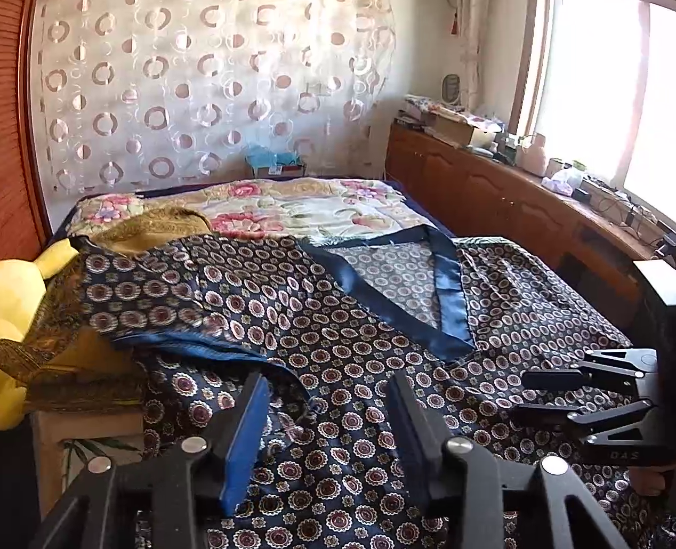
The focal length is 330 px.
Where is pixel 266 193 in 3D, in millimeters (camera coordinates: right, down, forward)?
(-297, -346, 1346)

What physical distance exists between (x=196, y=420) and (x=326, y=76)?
2.200 m

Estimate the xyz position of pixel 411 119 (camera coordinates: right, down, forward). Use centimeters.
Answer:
(52.3, -110.6, 211.6)

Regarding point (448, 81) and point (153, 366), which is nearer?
point (153, 366)

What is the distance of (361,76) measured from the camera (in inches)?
76.70

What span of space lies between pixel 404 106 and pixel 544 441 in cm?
241.2

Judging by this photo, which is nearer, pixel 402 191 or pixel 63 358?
pixel 63 358

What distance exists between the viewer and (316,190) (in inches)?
56.81

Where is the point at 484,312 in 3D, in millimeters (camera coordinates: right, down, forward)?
(182, 44, 380)

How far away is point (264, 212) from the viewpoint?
1199 mm

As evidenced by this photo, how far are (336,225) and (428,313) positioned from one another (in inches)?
33.70

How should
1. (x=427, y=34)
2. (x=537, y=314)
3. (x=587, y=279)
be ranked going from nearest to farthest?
1. (x=537, y=314)
2. (x=587, y=279)
3. (x=427, y=34)

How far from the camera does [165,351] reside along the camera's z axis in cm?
18.6

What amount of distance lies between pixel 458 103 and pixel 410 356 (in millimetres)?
2363

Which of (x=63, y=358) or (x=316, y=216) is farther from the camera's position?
(x=316, y=216)

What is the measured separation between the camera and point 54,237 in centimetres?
86.0

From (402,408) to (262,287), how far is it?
0.758ft

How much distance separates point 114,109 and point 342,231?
5.207 feet

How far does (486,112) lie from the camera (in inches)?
76.13

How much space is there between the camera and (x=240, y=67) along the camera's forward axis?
1.655m

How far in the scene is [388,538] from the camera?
0.509 ft

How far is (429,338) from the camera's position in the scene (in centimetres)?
31.9

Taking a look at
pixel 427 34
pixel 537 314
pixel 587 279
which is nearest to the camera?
pixel 537 314
